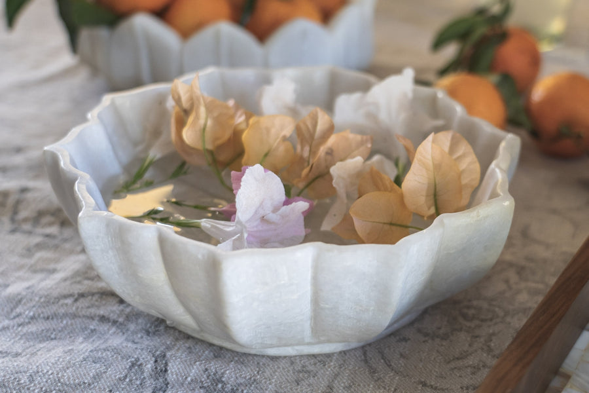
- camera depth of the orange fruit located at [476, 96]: 0.64 meters
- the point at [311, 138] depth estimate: 0.52 meters
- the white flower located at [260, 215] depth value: 0.46 meters
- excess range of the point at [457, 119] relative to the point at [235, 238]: 0.11 meters
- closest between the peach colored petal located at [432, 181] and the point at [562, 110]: the peach colored petal located at [432, 181]
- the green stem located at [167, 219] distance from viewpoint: 0.50 meters
